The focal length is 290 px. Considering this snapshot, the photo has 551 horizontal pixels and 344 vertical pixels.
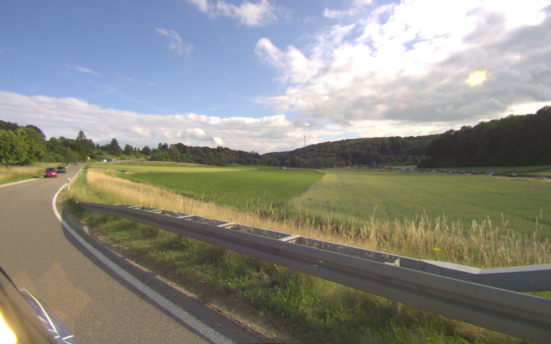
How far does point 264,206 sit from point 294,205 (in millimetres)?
3285

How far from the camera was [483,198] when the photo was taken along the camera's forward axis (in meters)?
53.2

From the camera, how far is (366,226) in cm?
1947

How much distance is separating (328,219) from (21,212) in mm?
17984

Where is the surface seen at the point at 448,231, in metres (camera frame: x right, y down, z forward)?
(13.27, 4.41, 21.44)

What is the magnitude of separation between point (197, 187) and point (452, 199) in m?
46.6

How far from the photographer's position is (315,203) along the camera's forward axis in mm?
32285

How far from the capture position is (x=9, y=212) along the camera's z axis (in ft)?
39.4

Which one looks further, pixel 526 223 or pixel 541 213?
pixel 541 213

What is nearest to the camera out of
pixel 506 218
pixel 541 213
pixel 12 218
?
pixel 12 218

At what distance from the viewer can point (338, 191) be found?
49102mm

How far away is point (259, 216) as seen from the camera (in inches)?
994

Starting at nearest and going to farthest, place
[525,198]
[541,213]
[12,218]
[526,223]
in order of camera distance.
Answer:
[12,218] < [526,223] < [541,213] < [525,198]

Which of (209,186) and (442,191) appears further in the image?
(442,191)

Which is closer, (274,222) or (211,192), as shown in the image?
(274,222)

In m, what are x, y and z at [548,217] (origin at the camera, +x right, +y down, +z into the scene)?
(29.95, 4.88, 30.89)

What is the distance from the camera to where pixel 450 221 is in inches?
1065

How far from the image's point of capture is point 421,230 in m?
21.2

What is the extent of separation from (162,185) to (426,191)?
60.6 metres

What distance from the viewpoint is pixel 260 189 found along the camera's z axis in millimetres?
51419

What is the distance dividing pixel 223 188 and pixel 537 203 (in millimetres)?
51191

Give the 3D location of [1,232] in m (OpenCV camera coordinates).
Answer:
(-7.32, 1.62, 7.77)

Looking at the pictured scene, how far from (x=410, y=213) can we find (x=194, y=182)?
5146 centimetres
